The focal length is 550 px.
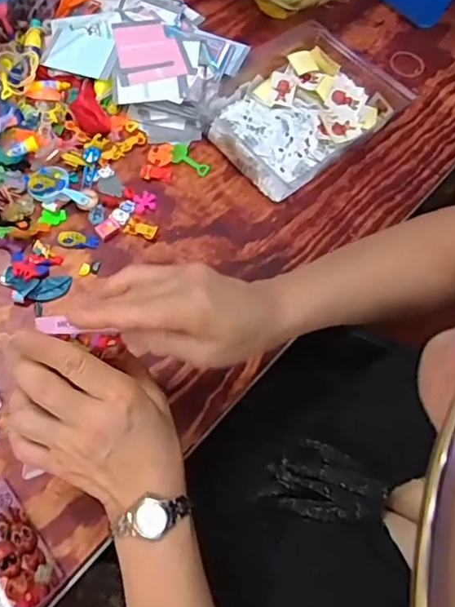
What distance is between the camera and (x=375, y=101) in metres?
0.63

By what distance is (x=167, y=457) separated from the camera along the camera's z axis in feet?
1.25

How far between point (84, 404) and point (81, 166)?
0.31m

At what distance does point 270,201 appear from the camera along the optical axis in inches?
23.32

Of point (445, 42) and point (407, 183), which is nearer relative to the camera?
point (407, 183)

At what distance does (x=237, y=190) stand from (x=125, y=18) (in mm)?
279

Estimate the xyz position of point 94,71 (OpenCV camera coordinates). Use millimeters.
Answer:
(-154, -271, 592)

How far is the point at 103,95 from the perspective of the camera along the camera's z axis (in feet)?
1.96

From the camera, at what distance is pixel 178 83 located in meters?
0.58

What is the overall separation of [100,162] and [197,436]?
29.6 cm

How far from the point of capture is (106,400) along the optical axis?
0.36m

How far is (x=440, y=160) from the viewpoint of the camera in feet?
2.15

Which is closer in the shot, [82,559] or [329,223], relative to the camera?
[82,559]

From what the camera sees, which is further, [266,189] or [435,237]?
[266,189]

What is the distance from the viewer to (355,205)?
0.61m

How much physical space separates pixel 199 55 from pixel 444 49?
341 mm

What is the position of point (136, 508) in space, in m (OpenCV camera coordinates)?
(-0.060, 0.127, 0.371)

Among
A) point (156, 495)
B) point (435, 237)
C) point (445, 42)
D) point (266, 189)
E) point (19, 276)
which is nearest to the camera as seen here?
point (156, 495)

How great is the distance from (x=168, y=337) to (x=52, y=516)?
0.20 m

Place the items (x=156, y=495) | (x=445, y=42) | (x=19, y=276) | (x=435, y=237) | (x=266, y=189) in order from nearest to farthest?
(x=156, y=495) → (x=435, y=237) → (x=19, y=276) → (x=266, y=189) → (x=445, y=42)

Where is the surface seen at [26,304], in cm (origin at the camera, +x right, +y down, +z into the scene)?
(-19.1, 0.1, 50.6)

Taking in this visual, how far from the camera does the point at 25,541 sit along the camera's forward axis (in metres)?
0.42

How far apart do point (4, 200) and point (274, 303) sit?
1.024 feet
